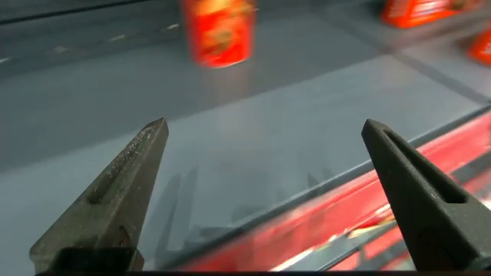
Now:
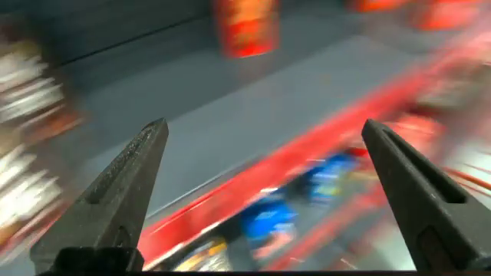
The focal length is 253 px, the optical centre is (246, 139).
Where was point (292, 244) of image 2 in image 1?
out of view
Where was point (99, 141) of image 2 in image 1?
out of view
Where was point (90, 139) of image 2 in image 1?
out of view
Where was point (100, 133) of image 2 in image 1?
out of view
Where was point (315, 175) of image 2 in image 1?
hidden
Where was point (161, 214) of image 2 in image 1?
out of view
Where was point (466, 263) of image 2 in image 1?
on the gripper
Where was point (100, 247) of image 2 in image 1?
on the gripper
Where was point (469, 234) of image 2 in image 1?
on the gripper
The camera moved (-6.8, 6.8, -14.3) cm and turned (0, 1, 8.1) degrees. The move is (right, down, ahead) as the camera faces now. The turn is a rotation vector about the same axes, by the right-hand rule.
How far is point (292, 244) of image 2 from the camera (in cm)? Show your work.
In image 1: out of view, so can't triangulate
Depth: about 61.3 cm
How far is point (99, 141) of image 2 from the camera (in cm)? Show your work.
In image 1: out of view, so can't triangulate
Depth: about 33.2 cm
